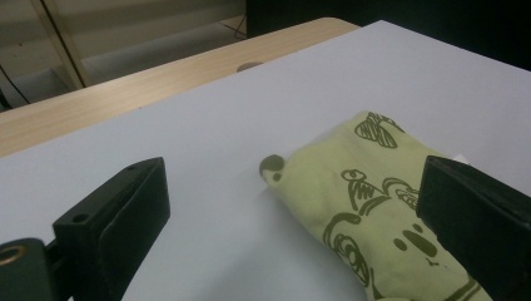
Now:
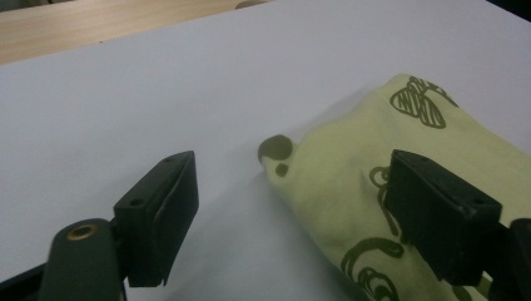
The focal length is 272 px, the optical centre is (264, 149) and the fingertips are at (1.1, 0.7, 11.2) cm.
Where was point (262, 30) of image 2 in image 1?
[258, 86]
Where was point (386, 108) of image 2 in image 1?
[352, 135]
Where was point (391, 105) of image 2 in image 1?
[355, 134]
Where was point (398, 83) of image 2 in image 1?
[361, 117]
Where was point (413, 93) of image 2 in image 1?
[371, 124]
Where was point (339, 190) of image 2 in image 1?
[317, 185]
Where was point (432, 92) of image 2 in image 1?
[385, 122]
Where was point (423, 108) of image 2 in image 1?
[379, 134]
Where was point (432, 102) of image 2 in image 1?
[386, 130]
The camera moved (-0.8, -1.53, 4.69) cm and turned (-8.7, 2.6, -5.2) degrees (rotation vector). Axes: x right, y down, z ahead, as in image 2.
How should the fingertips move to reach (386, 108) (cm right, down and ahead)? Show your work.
Same point in image 1: (352, 135)
Lens distortion: small
With the camera's turn undone = (352, 135) rotated by (8.7, -2.6, 5.2) degrees = (343, 101)
Disparity in x = 343 − 386 = -43 px
Pixels from centre = 343 − 264 = 79 px
Depth = (focal length × move right − pixels from centre × move ahead) / disparity = (272 × (-0.8) − 79 × 4.69) / (-43) = (-217.6 − 370.51) / (-43) = -588.11 / (-43) = 13.7 cm
Right of the camera = (x − centre x) × depth / focal length = (386 − 264) × 13.7 / 272 = 6.1 cm
Down from the camera = (y − centre y) × depth / focal length = (108 − 149) × 13.7 / 272 = -2.1 cm
Offset = (right, down, depth) − fingertips = (6.1, -2.1, 13.7) − (1.1, 0.7, 11.2) = (5.0, -2.8, 2.5) cm
Between the fingers? no
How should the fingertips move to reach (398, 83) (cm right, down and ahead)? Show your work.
Same point in image 1: (361, 117)
Lens distortion: small
With the camera's turn undone = (361, 117) rotated by (8.7, -2.6, 5.2) degrees = (354, 84)
Disparity in x = 354 − 398 = -44 px
Pixels from centre = 354 − 264 = 90 px
Depth = (focal length × move right − pixels from centre × move ahead) / disparity = (272 × (-0.8) − 90 × 4.69) / (-44) = (-217.6 − 422.1) / (-44) = -639.7 / (-44) = 14.5 cm
Right of the camera = (x − centre x) × depth / focal length = (398 − 264) × 14.5 / 272 = 7.1 cm
Down from the camera = (y − centre y) × depth / focal length = (83 − 149) × 14.5 / 272 = -3.5 cm
Offset = (right, down, depth) − fingertips = (7.1, -3.5, 14.5) − (1.1, 0.7, 11.2) = (6.0, -4.2, 3.3) cm
Between the fingers? no
